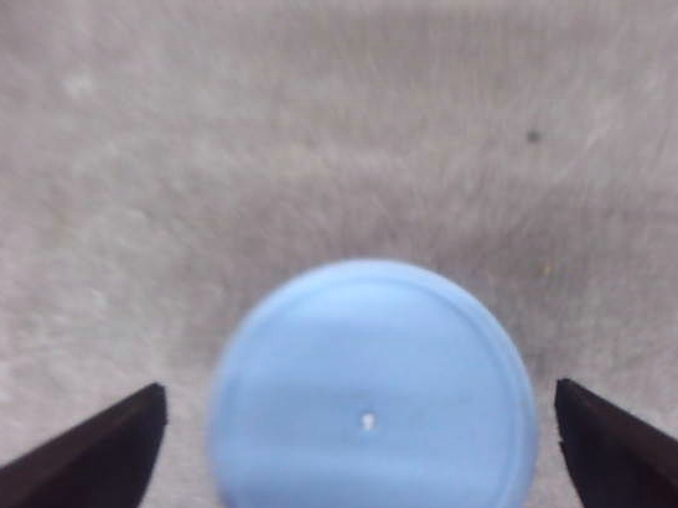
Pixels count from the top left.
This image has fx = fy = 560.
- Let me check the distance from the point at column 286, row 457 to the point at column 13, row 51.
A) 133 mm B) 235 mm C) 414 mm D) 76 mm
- B
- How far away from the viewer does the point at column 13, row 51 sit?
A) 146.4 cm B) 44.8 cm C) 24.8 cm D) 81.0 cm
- C
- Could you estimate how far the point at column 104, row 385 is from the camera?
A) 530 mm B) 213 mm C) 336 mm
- B
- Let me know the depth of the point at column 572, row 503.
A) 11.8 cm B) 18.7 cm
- B
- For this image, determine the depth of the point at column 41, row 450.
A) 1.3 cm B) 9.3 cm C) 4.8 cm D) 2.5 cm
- B
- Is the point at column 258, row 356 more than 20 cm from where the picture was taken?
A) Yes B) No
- B
